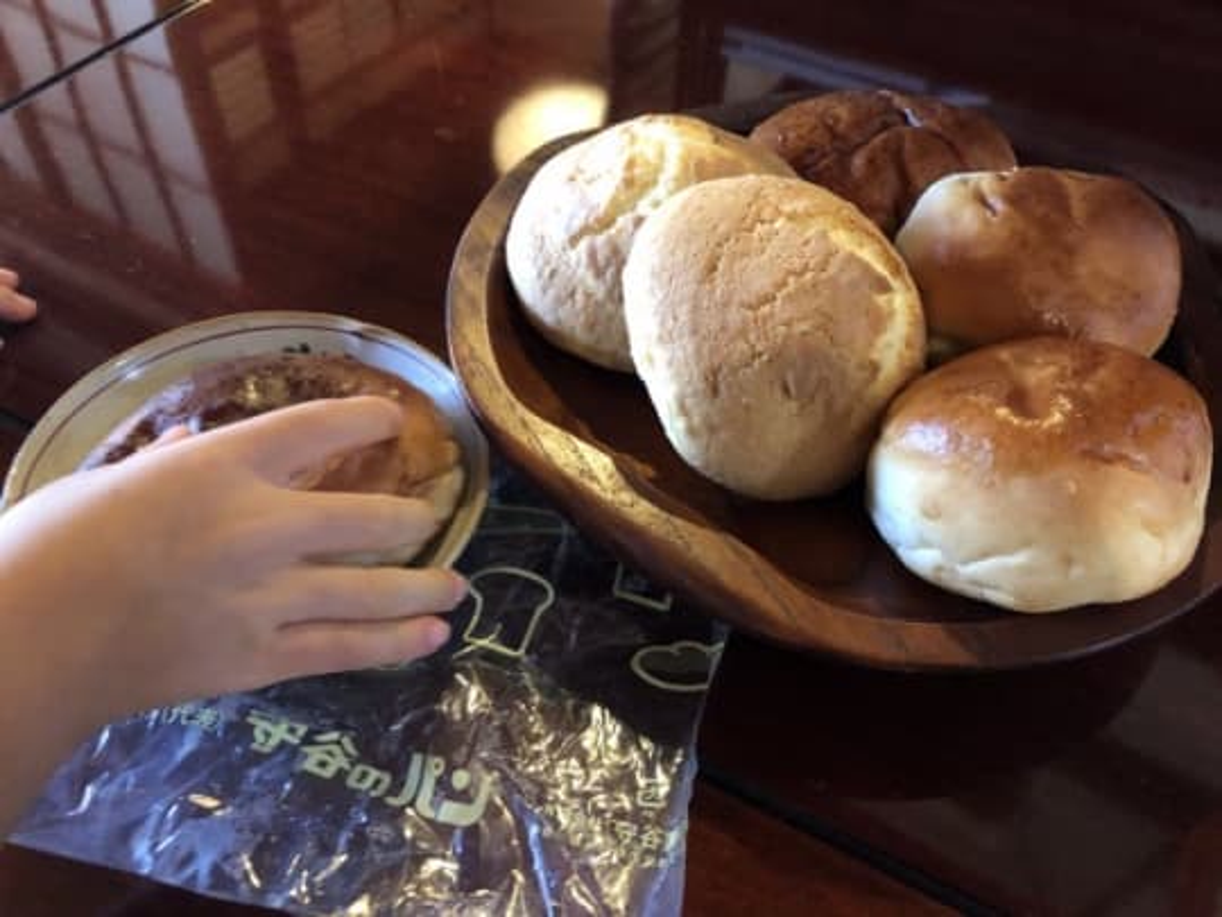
What's the distance from my viewpoint to the round bread roll at 295,386 (mm)? Number only. 470
Estimate depth: the spot at 1053,553. In mm, please. Number only. 402
How far is the spot at 1214,732 from me, looking through this camera (mm)? Number only. 432
I want to know how far the spot at 573,644 is from the camera. In mm, please. Number only. 456
